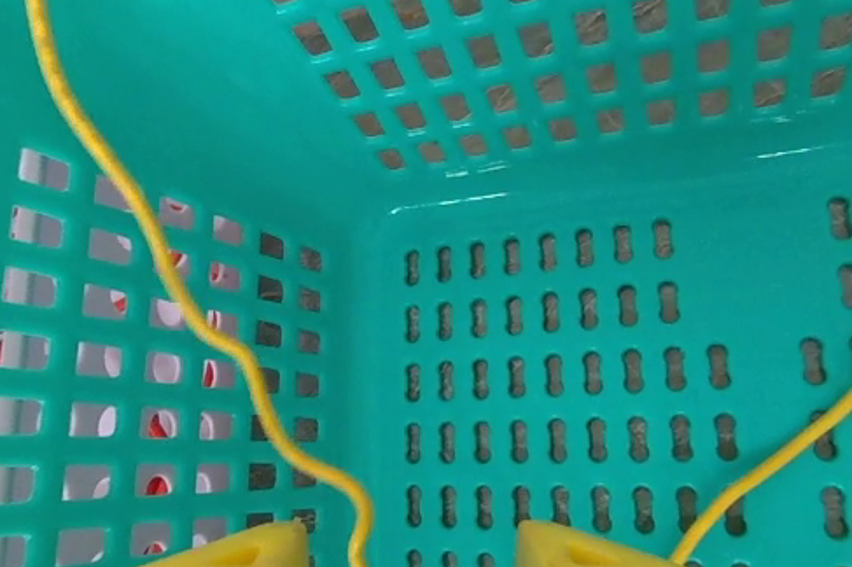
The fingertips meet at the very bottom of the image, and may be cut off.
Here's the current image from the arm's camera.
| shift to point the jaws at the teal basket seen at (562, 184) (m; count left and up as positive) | -0.041, +0.018 |
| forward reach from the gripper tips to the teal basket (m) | 0.115 |
